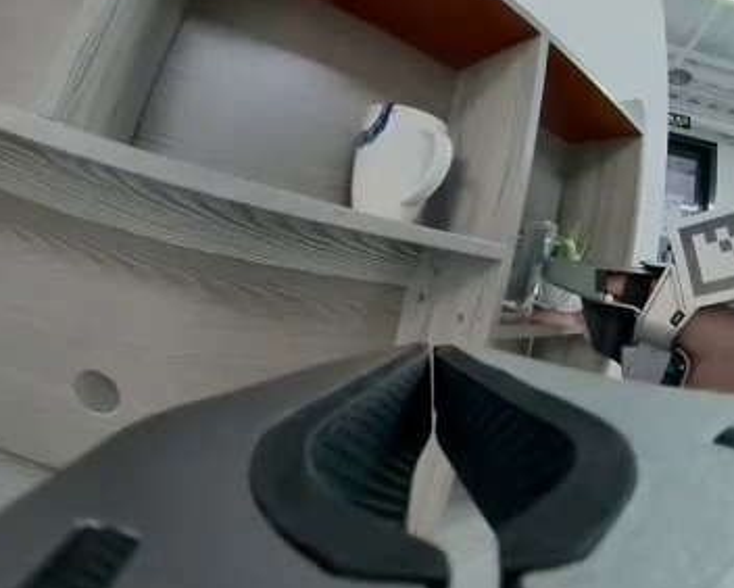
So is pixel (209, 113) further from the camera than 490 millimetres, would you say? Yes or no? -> no
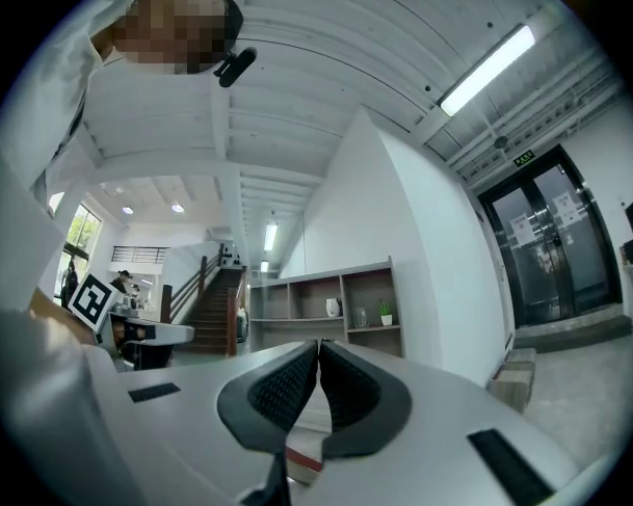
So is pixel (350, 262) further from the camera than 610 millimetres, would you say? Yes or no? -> yes
